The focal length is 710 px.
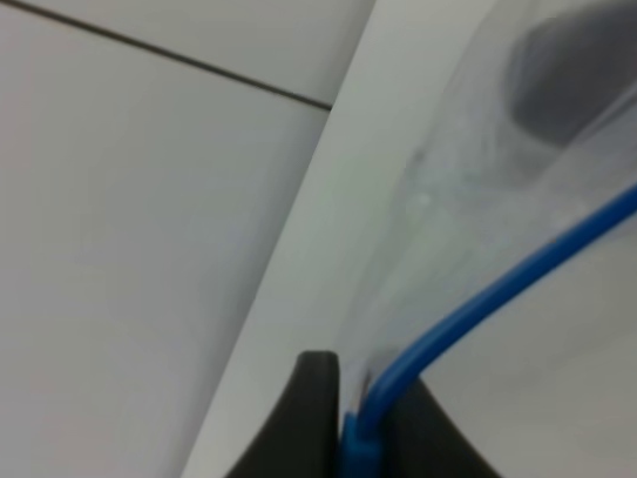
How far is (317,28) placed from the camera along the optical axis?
36.1 cm

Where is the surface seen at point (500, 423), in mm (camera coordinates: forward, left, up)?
(269, -68, -69)

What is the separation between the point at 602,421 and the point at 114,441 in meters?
0.284

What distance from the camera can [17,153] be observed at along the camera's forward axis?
33.1 centimetres

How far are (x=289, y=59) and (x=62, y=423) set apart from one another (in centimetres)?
23.4

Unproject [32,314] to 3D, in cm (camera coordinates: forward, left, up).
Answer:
(36.9, 14.5, -3.8)

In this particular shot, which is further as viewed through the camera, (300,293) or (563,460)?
(300,293)

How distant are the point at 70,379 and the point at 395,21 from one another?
0.834 feet

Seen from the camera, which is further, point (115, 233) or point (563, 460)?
point (115, 233)

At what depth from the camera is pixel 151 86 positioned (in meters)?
0.341

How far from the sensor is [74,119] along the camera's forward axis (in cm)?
33.3

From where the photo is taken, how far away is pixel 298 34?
14.15 inches

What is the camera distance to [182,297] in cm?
40.2

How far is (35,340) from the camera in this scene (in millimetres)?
376

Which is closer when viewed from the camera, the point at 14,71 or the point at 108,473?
the point at 14,71

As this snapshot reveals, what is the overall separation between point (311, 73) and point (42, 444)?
9.84 inches

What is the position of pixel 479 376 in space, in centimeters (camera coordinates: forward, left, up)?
(27.8, -6.3, -5.4)

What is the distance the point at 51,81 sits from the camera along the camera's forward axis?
0.322 metres

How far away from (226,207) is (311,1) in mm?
116

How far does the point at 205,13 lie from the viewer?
0.336 m

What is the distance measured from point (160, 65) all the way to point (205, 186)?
6.8 centimetres
